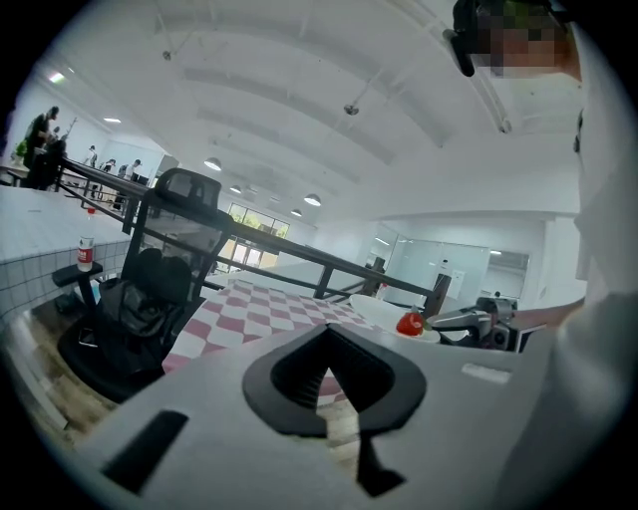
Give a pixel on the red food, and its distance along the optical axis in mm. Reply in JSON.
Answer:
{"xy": [409, 324], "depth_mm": 170}

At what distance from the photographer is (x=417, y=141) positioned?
7.927ft

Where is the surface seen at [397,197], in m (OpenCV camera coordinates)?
(1.631, -1.266, 3.050)

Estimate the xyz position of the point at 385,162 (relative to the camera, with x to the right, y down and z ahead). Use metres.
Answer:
(1.600, -2.396, 3.427)

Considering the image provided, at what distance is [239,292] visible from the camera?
64.6cm

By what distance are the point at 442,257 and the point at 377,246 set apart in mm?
1967

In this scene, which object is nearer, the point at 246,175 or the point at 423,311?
the point at 423,311

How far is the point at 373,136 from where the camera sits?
2856mm

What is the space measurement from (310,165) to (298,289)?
174.26 inches

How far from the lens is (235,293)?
0.620 metres

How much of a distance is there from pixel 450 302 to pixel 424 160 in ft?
11.077

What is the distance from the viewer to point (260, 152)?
402.4 cm

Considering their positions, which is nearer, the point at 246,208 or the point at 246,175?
the point at 246,175

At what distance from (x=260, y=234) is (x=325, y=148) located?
3890 millimetres

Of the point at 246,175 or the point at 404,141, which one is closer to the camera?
the point at 404,141

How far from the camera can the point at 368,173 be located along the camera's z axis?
4069 millimetres

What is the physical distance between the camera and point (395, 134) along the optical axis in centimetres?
254.2

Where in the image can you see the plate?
(384, 312)

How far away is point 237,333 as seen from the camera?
0.392m
